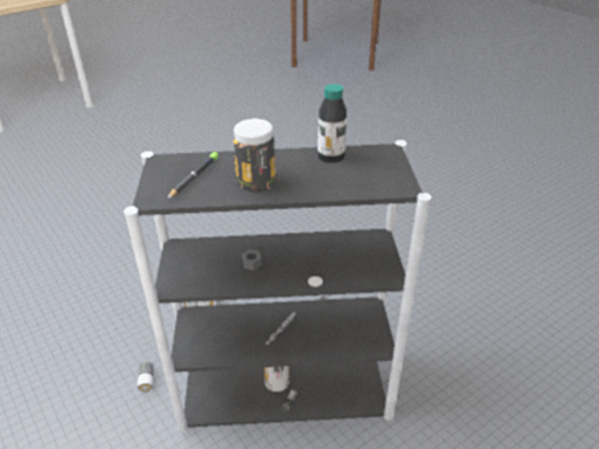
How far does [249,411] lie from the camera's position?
1.179 m

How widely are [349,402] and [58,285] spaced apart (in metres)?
0.871

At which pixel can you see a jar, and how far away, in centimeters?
[255, 154], 81.7 centimeters

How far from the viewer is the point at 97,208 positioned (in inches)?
71.78

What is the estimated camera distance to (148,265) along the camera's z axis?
88.1 centimetres

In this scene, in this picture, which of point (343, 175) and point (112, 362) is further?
point (112, 362)

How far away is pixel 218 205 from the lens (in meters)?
0.832

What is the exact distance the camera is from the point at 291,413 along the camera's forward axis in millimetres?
1174

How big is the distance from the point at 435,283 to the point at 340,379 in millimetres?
436

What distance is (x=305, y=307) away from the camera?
3.853ft

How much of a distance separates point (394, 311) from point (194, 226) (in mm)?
686

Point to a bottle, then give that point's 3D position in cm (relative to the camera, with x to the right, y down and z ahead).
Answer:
(332,126), at (5.2, -15.5, 89.0)

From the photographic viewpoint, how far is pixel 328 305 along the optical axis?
1.181 meters

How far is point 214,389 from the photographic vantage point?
4.021ft

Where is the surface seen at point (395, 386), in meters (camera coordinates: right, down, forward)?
(0.193, 0.325, 1.105)

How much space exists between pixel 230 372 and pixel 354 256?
45.3cm

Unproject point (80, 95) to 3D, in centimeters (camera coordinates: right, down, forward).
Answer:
(-100.8, -58.9, 256.1)
